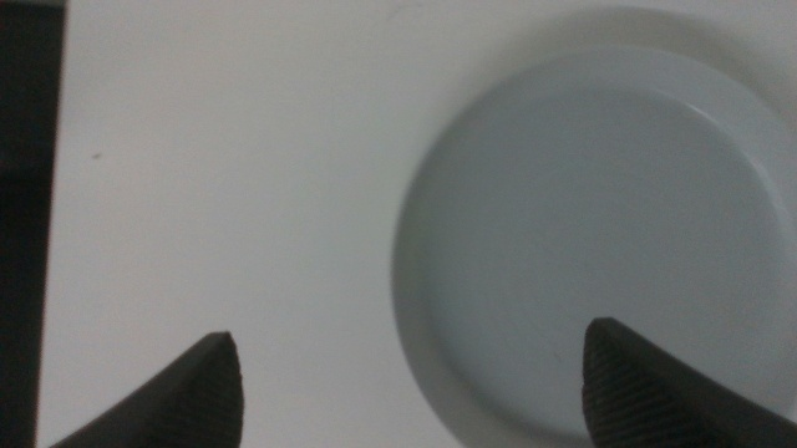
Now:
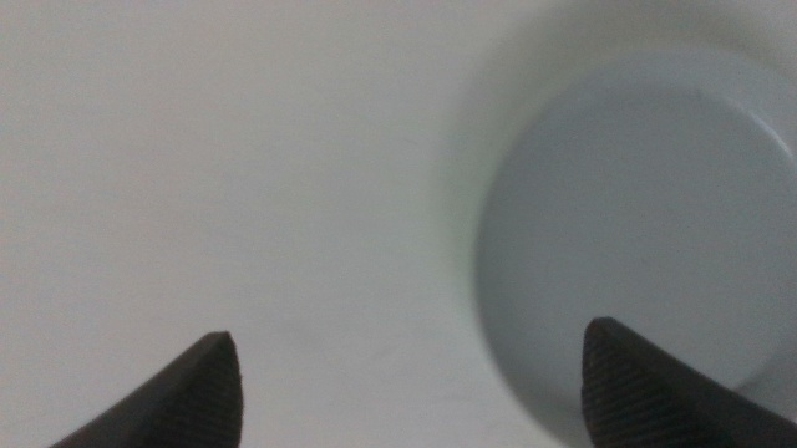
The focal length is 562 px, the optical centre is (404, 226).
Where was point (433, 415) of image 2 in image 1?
out of view
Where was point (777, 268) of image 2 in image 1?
out of view
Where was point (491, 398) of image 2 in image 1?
out of view
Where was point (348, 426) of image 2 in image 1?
out of view
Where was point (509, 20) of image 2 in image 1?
out of view
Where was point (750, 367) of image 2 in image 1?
out of view
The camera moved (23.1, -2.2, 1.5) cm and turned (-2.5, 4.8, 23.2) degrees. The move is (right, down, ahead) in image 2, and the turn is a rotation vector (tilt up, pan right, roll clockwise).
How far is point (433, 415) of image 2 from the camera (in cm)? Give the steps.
In image 1: out of view, so can't triangulate
Estimated depth ≈ 25.3 cm
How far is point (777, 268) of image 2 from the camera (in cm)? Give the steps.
In image 1: out of view, so can't triangulate
Estimated depth ≈ 25.9 cm
